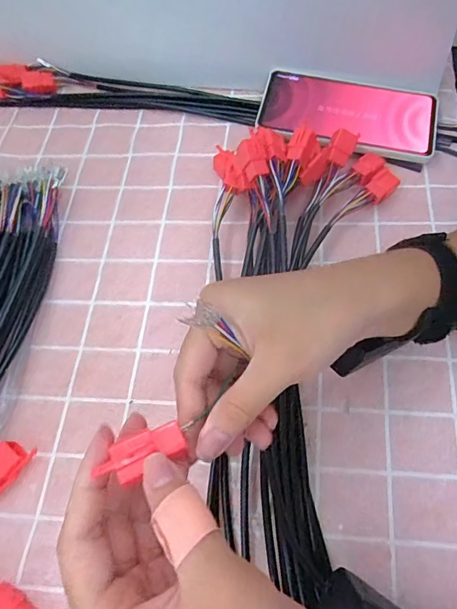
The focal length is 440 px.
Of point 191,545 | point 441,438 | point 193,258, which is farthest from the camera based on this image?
point 193,258

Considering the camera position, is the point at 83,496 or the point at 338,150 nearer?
the point at 83,496

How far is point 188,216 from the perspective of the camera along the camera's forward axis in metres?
0.401

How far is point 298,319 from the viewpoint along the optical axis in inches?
7.89

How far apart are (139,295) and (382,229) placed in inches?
8.45

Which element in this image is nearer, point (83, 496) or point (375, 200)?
point (83, 496)

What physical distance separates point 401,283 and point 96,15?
45.2 cm

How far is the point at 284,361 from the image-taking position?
0.204 metres

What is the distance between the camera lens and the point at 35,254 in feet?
1.302

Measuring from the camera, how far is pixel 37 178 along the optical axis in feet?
1.353

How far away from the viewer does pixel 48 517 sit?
1.075 ft

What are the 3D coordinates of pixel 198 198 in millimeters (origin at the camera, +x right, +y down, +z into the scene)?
(-27, -101, 407)

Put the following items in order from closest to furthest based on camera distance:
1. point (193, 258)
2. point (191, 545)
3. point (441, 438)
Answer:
point (191, 545)
point (441, 438)
point (193, 258)

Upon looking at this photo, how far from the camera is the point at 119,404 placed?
0.348 meters

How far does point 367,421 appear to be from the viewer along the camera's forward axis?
12.23 inches

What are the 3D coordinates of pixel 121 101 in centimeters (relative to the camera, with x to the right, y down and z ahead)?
(-11.4, -22.0, 46.9)

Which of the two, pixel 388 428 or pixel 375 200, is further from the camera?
pixel 375 200

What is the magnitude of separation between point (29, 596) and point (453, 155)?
0.468m

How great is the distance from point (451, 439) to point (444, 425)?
0.010 m

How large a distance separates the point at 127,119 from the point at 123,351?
0.821ft

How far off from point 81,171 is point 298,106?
221 millimetres

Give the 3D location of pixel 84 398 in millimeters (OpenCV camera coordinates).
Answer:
(-108, 70, 356)

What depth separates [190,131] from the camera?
0.438 m
